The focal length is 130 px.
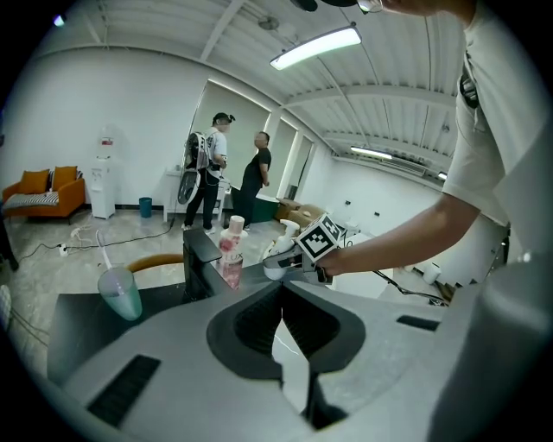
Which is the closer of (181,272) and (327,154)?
(181,272)

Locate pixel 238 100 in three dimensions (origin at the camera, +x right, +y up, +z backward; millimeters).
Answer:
(-788, 2380, -2002)

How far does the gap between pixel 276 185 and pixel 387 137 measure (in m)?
3.069

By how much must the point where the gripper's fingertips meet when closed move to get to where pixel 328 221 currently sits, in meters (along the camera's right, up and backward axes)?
(0.104, 0.050, -0.170)

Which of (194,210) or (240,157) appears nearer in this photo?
(194,210)

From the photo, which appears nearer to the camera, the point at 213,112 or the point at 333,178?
the point at 213,112

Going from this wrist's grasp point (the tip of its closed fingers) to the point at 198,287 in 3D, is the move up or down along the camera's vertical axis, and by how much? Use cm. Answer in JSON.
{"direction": "down", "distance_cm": 9.5}

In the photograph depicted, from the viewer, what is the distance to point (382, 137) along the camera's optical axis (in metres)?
2.315

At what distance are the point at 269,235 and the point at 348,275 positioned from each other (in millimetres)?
1496

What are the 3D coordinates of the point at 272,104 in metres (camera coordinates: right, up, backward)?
(-0.133, 2.604, -2.387)

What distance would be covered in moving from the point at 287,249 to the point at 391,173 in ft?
15.813

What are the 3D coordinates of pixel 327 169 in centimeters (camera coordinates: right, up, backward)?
(177.9, 184.5, -445.8)

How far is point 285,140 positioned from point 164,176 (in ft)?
9.327

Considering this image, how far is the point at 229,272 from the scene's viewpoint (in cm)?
29.4

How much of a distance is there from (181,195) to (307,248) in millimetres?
1727

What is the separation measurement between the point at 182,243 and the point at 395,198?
524.5 cm

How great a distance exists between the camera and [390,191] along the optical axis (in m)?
3.329

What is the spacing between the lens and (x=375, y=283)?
1120 mm

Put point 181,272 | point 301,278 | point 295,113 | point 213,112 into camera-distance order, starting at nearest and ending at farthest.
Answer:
point 301,278
point 181,272
point 213,112
point 295,113

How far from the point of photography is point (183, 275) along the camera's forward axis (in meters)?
1.039

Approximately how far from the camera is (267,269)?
351mm

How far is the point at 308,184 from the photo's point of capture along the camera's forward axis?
4.131 m

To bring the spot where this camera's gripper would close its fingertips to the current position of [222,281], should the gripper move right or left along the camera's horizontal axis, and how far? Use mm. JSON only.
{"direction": "left", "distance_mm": 110}

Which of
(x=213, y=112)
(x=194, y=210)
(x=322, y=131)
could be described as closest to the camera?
(x=194, y=210)

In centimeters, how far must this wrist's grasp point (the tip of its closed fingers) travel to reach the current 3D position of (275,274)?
25.8

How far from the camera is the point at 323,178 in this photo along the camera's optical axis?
4531 mm

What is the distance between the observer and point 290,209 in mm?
3035
